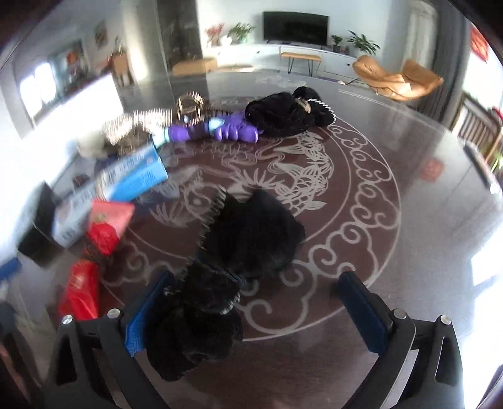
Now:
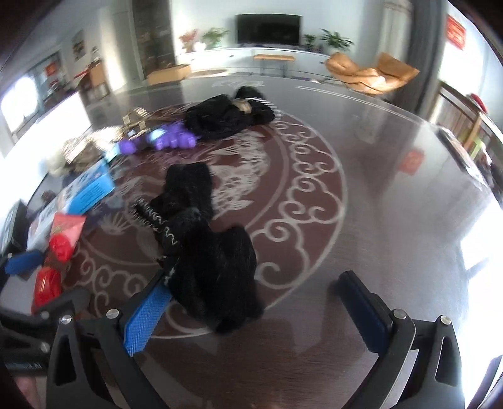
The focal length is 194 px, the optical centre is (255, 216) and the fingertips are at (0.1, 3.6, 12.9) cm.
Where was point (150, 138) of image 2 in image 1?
[209, 127]
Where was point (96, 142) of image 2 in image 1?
[144, 124]
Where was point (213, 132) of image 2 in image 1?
[278, 129]
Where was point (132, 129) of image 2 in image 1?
[185, 116]
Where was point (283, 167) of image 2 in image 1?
[349, 172]
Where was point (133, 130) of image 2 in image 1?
[186, 116]
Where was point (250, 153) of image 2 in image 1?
[314, 154]
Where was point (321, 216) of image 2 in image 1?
[384, 222]
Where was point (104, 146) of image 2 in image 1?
[154, 130]
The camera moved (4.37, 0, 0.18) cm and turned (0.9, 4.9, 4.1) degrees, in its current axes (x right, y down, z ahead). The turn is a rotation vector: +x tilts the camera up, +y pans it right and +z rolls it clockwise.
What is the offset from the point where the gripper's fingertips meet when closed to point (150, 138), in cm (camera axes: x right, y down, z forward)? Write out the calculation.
Same point in image 1: (209, 127)
Lens distortion: too large to triangulate
Depth ~ 17.9 cm
Right of the camera ~ -11.5 cm
Down from the camera ~ -8.6 cm
From the fingertips = (right, down, depth) - fingertips = (-11.5, -8.6, 17.9) - (0.1, 3.6, 12.9) = (-11.6, -12.2, 5.0) cm
Between the fingers? no
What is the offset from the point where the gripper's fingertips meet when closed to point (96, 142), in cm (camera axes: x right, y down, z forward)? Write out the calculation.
Same point in image 1: (144, 124)
Lens distortion: too large to triangulate
Depth ~ 16.0 cm
Right of the camera ~ -19.0 cm
Down from the camera ~ -8.9 cm
From the fingertips = (right, down, depth) - fingertips = (-19.0, -8.9, 16.0) - (0.1, 3.6, 12.9) = (-19.1, -12.5, 3.1) cm
Between the fingers? no
